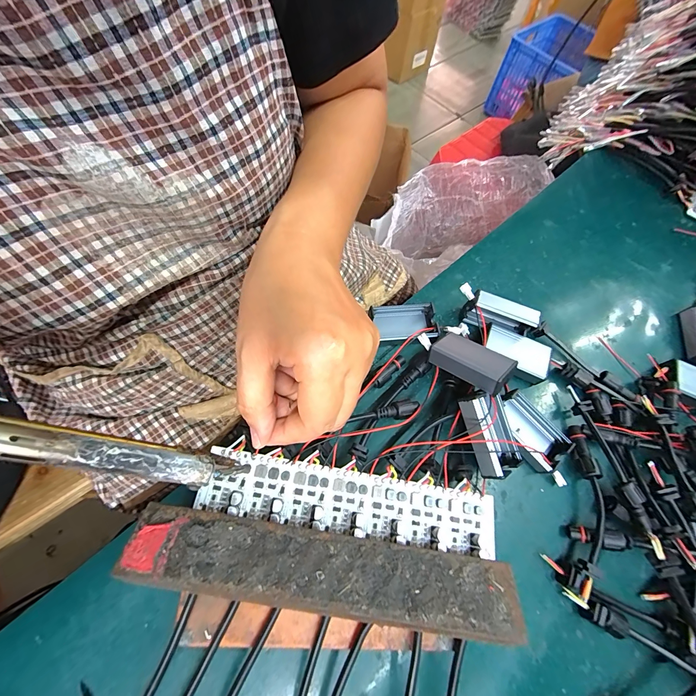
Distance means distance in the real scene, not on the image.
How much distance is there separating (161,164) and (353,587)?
23.3 centimetres

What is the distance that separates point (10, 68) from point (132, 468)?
167 millimetres

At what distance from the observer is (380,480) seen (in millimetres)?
193

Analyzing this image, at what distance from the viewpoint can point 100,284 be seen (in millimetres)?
181

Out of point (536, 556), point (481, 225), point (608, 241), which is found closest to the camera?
point (536, 556)

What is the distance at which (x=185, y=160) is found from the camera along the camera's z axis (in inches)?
6.64

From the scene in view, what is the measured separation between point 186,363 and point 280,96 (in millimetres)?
193

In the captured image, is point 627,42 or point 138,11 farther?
point 627,42

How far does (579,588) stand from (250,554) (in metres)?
0.20

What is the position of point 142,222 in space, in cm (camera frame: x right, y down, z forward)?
(-11.9, -7.2, 18.0)

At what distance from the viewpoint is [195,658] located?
0.17 meters

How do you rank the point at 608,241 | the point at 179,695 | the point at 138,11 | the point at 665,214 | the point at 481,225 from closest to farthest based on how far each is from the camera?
the point at 138,11 < the point at 179,695 < the point at 608,241 < the point at 665,214 < the point at 481,225

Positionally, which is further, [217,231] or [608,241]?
[608,241]

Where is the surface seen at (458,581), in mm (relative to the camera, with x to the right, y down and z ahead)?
(55, 116, 156)

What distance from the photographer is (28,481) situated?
0.37m

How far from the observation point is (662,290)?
302 millimetres

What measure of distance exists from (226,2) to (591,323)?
0.33 m

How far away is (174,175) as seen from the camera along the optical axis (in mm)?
166

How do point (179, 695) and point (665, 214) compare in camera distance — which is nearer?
point (179, 695)

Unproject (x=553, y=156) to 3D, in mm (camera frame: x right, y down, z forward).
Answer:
(291, -270, 441)

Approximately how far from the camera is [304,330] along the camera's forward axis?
150 mm

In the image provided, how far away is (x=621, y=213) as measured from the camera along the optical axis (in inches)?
13.44

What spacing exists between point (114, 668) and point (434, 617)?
167 millimetres
